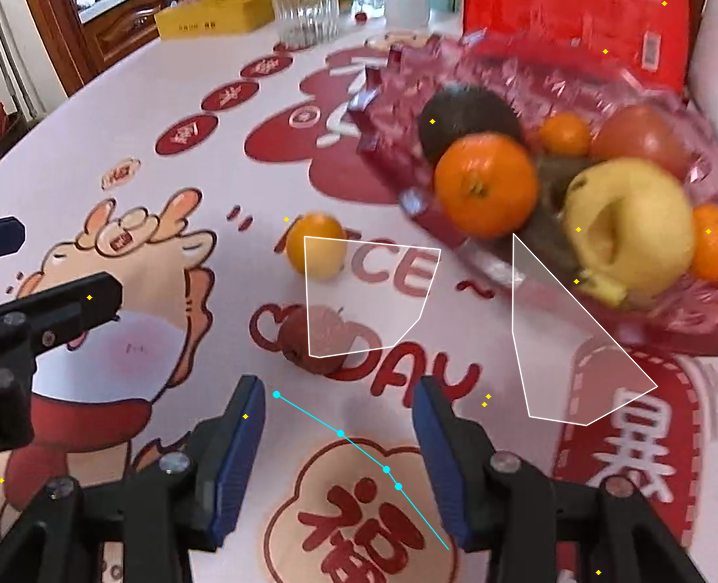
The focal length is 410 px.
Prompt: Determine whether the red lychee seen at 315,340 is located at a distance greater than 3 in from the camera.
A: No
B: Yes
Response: B

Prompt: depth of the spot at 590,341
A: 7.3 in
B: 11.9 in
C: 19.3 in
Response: A

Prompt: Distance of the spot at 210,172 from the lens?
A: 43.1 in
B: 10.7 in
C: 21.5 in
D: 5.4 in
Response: B

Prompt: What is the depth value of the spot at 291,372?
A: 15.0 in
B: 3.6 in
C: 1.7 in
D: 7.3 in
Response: D

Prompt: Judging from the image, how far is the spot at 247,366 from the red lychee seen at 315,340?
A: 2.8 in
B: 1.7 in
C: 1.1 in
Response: B

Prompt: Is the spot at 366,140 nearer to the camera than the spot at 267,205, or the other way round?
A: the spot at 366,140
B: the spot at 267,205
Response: A

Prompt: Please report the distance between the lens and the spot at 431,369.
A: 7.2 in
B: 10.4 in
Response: A

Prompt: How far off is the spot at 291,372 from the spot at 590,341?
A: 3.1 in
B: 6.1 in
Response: B

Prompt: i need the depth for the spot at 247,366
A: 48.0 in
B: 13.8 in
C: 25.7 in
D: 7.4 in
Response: D

